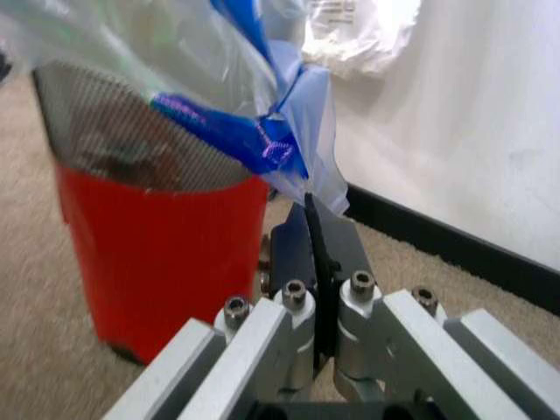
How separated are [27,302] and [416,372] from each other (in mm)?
399

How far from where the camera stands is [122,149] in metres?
0.192

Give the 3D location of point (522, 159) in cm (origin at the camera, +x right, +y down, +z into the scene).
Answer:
(34.6, -5.5, 39.7)

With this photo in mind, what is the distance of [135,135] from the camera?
189 millimetres

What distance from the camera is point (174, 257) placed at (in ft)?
0.749

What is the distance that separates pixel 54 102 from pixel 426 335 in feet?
0.778

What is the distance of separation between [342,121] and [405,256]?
20.5 cm

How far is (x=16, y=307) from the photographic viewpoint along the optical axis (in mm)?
305

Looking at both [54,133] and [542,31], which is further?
[542,31]

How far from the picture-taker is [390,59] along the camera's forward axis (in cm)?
35.2

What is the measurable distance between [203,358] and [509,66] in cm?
48.3

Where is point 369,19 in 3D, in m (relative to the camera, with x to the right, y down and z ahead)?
(0.114, -0.180, 0.352)

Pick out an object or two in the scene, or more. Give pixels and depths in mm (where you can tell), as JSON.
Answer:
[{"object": "trash bin", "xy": [157, 253], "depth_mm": 224}, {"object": "garbage bag", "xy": [174, 52]}]

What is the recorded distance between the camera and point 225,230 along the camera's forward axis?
239 mm

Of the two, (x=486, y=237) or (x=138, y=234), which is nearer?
(x=138, y=234)

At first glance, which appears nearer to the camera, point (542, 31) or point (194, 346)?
point (194, 346)

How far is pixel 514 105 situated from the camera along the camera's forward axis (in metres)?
0.386

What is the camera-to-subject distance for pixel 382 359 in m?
0.081
